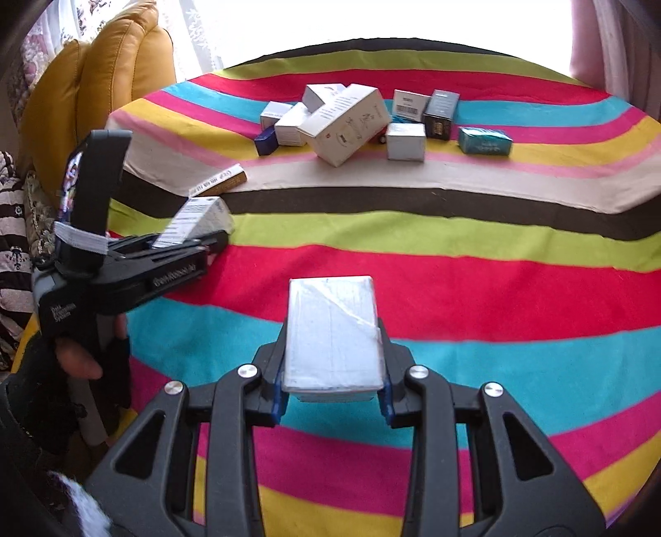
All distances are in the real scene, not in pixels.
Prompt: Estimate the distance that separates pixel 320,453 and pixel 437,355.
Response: 3.5 inches

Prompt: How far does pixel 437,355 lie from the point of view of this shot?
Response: 5.3 inches

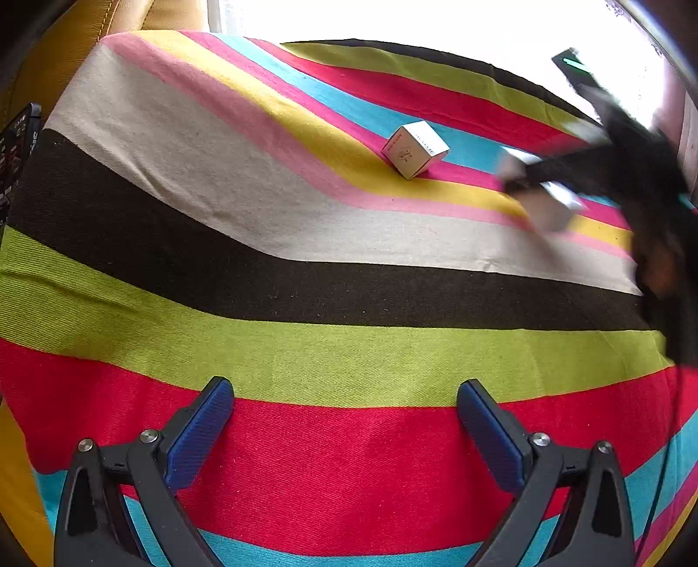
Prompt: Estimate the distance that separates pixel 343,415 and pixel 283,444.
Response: 1.2 inches

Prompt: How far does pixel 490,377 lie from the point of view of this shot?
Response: 4.9 inches

